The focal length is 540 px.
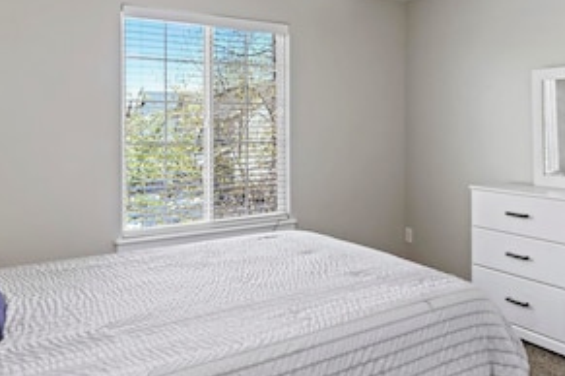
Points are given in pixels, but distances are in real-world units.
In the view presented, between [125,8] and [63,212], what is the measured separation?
4.24ft

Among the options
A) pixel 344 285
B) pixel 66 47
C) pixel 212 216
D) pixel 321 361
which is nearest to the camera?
pixel 321 361

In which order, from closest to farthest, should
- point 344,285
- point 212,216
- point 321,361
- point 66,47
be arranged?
point 321,361 → point 344,285 → point 66,47 → point 212,216

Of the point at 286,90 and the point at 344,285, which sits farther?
the point at 286,90

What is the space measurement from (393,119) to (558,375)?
2.36 m

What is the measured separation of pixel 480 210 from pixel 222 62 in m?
2.04

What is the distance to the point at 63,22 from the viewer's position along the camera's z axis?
128 inches

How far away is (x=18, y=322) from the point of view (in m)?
2.06

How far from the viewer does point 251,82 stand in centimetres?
397

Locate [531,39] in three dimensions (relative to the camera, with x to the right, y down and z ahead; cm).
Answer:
(171, -102, 348)

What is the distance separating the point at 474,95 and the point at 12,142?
3091mm

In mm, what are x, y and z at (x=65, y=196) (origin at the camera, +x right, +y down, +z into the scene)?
(-1263, 27, 3387)

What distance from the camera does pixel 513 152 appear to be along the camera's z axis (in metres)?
3.71

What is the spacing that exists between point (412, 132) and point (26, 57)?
2.96m

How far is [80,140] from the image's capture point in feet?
11.1

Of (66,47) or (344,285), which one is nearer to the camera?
(344,285)

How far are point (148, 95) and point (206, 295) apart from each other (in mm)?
1772

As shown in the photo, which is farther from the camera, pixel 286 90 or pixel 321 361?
pixel 286 90

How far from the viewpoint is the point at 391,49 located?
450 cm

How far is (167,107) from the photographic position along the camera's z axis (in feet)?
12.1

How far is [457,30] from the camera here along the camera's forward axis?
13.3ft

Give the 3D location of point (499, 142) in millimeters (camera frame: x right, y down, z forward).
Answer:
(1584, -335, 3805)

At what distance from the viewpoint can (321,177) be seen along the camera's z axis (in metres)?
4.27
